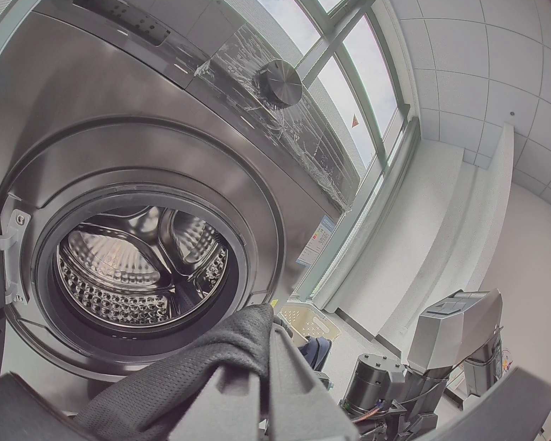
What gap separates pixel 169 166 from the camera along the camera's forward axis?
17.5 cm

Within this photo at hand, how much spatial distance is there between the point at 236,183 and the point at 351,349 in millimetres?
1949

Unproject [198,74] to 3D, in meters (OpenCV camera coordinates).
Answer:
(-0.073, -0.146, 0.144)

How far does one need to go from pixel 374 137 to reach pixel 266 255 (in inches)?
79.78

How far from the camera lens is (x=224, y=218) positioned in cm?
23.5

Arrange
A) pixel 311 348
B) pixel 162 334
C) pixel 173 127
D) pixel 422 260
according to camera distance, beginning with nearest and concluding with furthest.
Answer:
pixel 173 127 < pixel 162 334 < pixel 311 348 < pixel 422 260

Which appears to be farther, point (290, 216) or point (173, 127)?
point (290, 216)

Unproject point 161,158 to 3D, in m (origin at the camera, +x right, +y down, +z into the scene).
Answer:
(-0.118, -0.066, 0.167)

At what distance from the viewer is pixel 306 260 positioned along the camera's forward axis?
39.1cm

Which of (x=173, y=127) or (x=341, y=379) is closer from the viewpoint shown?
(x=173, y=127)

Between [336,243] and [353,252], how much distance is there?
241 millimetres

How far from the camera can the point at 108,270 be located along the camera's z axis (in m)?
0.371

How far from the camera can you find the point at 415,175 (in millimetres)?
2079

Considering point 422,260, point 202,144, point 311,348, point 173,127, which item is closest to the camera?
point 173,127

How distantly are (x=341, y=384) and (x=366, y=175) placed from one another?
6.593ft

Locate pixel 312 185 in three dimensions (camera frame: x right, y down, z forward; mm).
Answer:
(62, -58, 305)

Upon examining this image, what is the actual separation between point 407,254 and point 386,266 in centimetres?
29.8

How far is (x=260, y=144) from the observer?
220 mm

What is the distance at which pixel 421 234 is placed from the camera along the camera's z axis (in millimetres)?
1884

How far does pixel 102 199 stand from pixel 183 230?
0.385 m

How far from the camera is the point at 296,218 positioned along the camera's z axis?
0.316 meters

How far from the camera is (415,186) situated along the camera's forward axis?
2049 mm

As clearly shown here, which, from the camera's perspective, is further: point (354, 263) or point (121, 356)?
point (354, 263)
